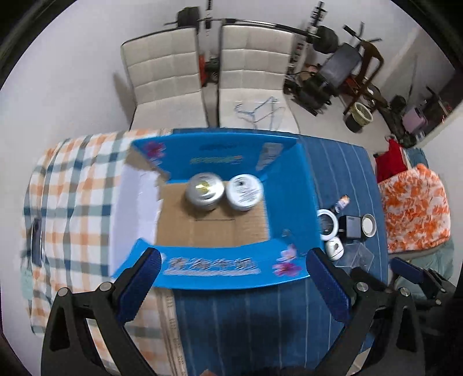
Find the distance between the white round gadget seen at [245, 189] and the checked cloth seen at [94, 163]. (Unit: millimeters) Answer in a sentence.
A string stretched from the white round gadget seen at [245, 189] to the checked cloth seen at [94, 163] would measure 428 millimeters.

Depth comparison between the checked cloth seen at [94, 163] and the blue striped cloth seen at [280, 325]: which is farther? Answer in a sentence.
Of the pair the checked cloth seen at [94, 163] and the blue striped cloth seen at [280, 325], the one farther out is the checked cloth.

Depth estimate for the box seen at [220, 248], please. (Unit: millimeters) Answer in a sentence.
The distance from the camera to the box seen at [220, 248] is 343 millimeters.

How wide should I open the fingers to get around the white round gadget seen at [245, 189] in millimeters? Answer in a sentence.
The white round gadget seen at [245, 189] is roughly 74 millimeters across.

